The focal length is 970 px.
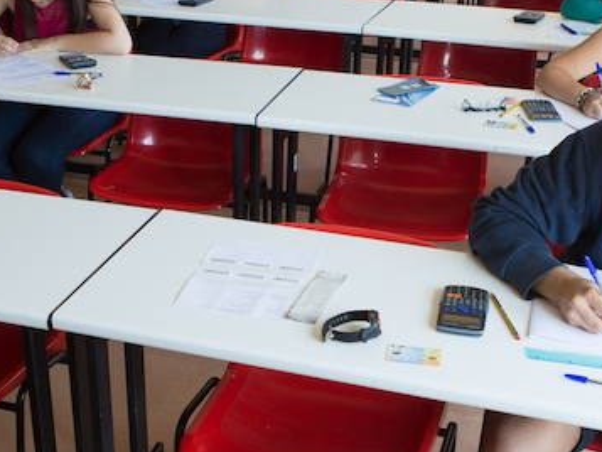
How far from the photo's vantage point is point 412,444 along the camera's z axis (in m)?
1.85

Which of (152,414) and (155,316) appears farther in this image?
(152,414)

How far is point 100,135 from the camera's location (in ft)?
10.9

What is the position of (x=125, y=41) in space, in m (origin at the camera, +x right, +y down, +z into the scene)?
(-0.60, -0.62, 3.31)

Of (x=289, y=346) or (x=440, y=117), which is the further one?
(x=440, y=117)

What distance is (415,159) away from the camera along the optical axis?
3.10 metres

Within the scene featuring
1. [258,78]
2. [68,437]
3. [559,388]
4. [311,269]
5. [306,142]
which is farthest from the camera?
[306,142]

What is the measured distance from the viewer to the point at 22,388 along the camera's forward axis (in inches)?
75.8

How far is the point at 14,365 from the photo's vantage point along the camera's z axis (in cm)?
203

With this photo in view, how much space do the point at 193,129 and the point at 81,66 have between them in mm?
411

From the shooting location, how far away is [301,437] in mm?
1871

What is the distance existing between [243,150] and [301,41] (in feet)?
3.90

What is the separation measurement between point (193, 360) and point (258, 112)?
2.56 feet

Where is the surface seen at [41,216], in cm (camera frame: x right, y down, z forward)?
(-55, -2, 202)

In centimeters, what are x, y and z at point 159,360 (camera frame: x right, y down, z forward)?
(-43, 41, 291)

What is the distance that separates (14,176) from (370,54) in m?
3.16

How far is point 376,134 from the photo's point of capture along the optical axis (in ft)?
8.69

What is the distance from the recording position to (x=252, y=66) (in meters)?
3.21

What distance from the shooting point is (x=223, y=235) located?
1970 millimetres

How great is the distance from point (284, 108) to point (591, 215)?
1097 mm

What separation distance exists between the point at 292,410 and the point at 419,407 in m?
0.25

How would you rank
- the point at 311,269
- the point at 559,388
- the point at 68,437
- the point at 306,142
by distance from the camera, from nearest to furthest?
the point at 559,388 → the point at 311,269 → the point at 68,437 → the point at 306,142

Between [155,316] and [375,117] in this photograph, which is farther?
[375,117]
